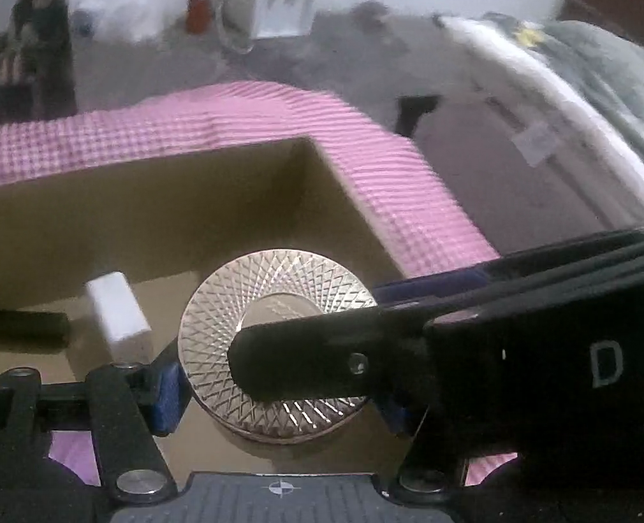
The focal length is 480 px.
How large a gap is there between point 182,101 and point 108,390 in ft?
1.407

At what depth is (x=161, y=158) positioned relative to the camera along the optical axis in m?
0.259

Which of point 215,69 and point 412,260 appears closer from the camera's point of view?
point 412,260

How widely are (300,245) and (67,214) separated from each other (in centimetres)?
16.2

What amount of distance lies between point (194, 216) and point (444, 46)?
0.566 metres

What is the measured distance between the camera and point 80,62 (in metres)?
1.269

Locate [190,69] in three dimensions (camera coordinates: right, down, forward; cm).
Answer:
(-40.1, -59.0, 135.5)

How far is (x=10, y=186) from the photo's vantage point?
0.220 meters

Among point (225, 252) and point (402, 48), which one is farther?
point (402, 48)

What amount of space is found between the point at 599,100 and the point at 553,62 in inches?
3.72

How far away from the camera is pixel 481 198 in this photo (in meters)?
0.742

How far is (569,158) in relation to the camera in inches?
22.37

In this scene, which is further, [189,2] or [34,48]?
[189,2]

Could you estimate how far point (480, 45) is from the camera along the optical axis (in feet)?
2.062

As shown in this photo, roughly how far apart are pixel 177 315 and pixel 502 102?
553 millimetres

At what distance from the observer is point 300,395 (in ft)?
0.365

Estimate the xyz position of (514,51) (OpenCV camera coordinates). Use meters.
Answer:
(0.289, -0.301, 0.616)

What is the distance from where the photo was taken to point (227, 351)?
0.120 meters

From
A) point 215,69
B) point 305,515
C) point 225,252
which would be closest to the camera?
point 305,515

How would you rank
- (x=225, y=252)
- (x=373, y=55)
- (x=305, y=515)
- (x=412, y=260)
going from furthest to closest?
(x=373, y=55)
(x=412, y=260)
(x=225, y=252)
(x=305, y=515)

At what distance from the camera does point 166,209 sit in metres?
0.288

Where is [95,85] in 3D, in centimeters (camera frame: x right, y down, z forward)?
(-65.2, -50.5, 120.9)

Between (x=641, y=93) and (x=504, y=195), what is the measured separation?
333mm
